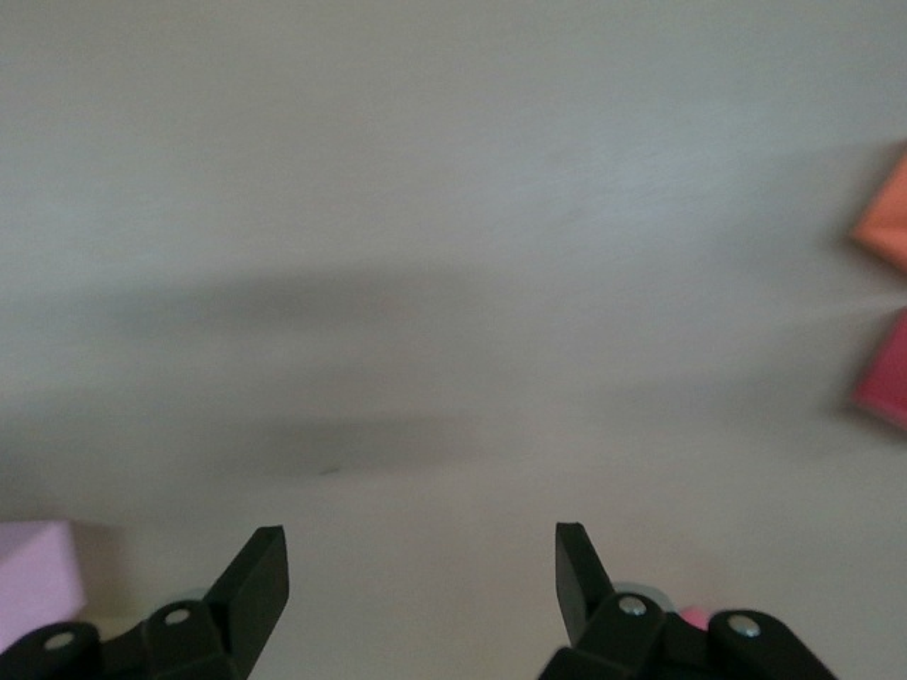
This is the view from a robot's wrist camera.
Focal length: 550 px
in this photo, which way does the pink block seen at (x=43, y=594) have to slide to end up at the orange block seen at (x=880, y=230): right or left? -> right
Which way in the image, up or down, should the robot move the orange block seen at (x=880, y=230) to put it at the pink block seen at (x=43, y=594)? -> down
Looking at this image, if the gripper moves 60 mm forward, will the fingertips travel beyond the pink block seen at (x=43, y=594)? Reply YES or NO. -> NO
Can you tell me whether moving the gripper 60 mm forward would bring its fingertips beyond the orange block seen at (x=880, y=230)? Reply YES or NO. -> NO
